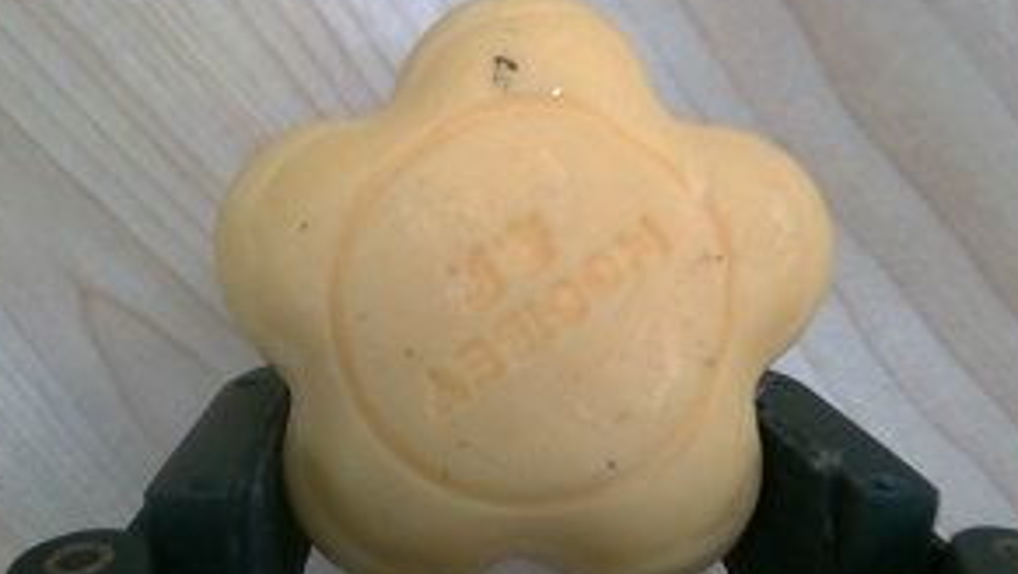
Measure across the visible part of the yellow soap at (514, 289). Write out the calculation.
Physical span ≈ 6.2 cm
Endpoints: (225, 294), (827, 284)
Span in pixels = √((827 − 225)² + (294 − 284)²) = 602 px
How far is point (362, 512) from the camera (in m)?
0.076
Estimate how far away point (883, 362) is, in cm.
12.2
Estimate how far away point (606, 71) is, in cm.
7.2
